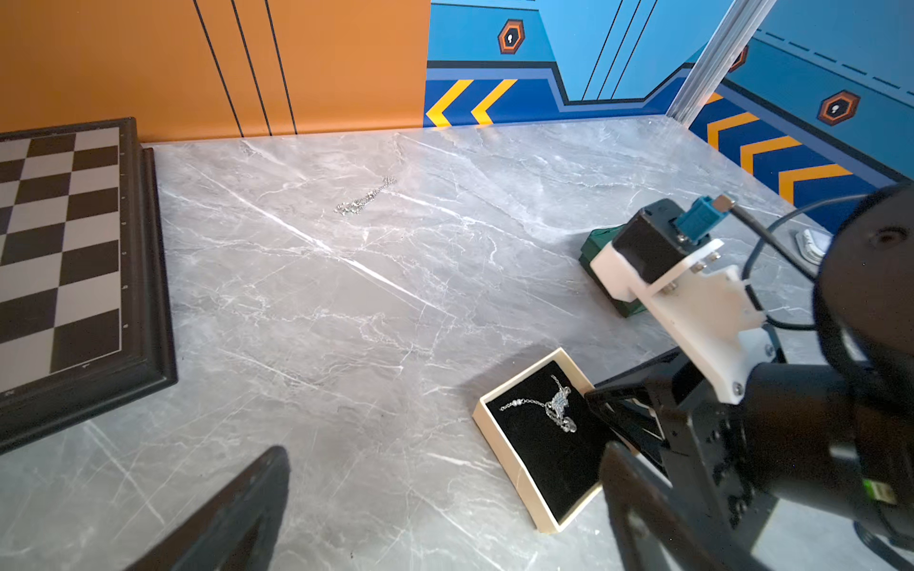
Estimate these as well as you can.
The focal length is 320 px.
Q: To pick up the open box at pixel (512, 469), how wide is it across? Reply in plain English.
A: Looks like 81 mm.
